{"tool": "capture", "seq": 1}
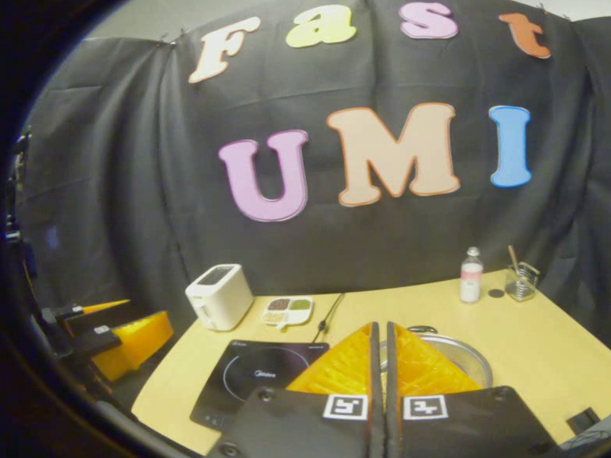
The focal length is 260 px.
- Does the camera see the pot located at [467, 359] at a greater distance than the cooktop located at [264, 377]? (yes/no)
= no
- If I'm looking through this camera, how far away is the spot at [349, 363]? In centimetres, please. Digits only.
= 9.6
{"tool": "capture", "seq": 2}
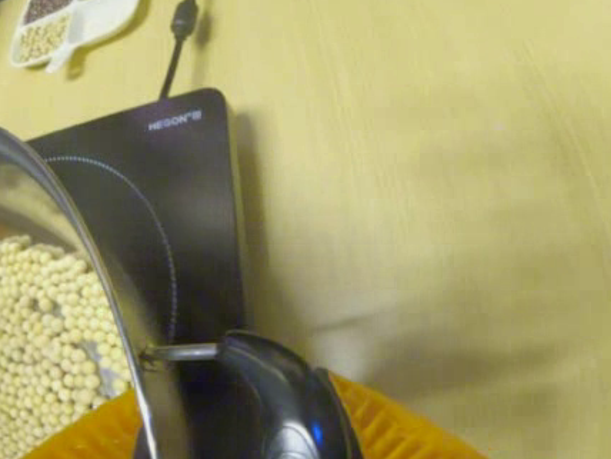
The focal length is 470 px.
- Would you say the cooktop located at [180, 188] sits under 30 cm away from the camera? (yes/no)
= yes
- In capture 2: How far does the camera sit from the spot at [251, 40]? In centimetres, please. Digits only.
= 32.7
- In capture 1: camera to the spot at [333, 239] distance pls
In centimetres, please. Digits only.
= 76.7
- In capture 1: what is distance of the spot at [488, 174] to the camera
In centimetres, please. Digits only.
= 59.0
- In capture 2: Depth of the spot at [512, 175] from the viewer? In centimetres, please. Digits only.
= 25.5
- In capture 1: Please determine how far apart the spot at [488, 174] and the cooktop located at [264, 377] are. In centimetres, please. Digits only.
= 85.9
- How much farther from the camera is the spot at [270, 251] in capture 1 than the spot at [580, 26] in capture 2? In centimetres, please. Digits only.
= 55.3
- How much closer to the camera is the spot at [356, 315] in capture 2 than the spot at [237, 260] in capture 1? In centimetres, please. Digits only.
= 61.2
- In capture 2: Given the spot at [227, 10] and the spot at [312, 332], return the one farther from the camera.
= spot at [227, 10]
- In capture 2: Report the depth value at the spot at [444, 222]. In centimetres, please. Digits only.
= 25.7
